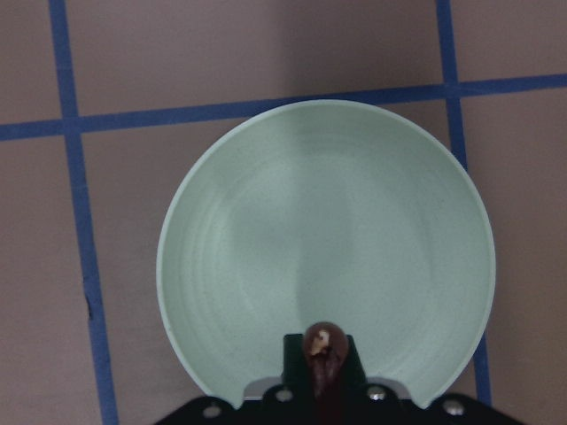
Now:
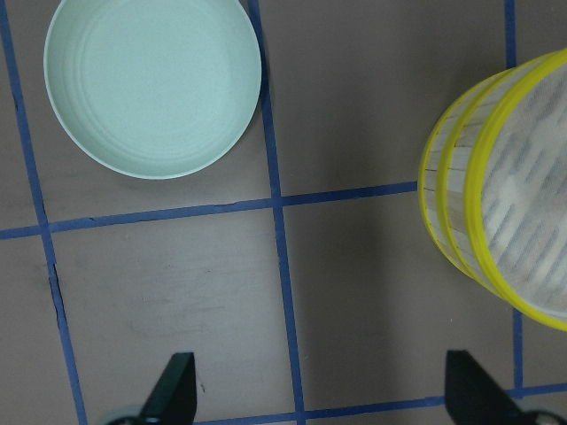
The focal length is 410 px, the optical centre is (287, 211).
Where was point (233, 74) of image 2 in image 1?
[426, 266]
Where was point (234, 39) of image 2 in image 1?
[431, 220]
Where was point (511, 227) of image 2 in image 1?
out of view
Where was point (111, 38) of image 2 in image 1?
[253, 219]
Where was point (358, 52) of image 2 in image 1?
out of view
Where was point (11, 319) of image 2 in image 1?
out of view
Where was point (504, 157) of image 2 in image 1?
out of view
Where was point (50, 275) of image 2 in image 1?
out of view
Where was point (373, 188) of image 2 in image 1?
out of view
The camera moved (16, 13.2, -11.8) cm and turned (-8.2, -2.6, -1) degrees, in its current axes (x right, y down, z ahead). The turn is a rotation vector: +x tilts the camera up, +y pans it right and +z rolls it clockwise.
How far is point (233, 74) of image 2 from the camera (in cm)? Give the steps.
Same point in image 1: (426, 266)
Lens distortion: small
Without the rotation = (426, 266) rotated by (8.2, 2.6, 1) degrees = (445, 210)
Disparity in x = 445 - 233 = 212 px
Pixels from centre = 445 - 287 = 158 px
Depth = (focal length · move right - pixels from centre · move ahead) / disparity = (410 · 16 - 158 · (-11.8)) / 212 = (6560 - (-1864.4)) / 212 = 8424.4 / 212 = 39.7 cm
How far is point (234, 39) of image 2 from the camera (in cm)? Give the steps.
Same point in image 1: (431, 220)
Lens distortion: small
Without the rotation = (431, 220) rotated by (8.2, 2.6, 1) degrees = (454, 163)
Disparity in x = 454 - 234 = 220 px
Pixels from centre = 454 - 287 = 167 px
Depth = (focal length · move right - pixels from centre · move ahead) / disparity = (410 · 16 - 167 · (-11.8)) / 220 = (6560 - (-1970.6)) / 220 = 8530.6 / 220 = 38.8 cm
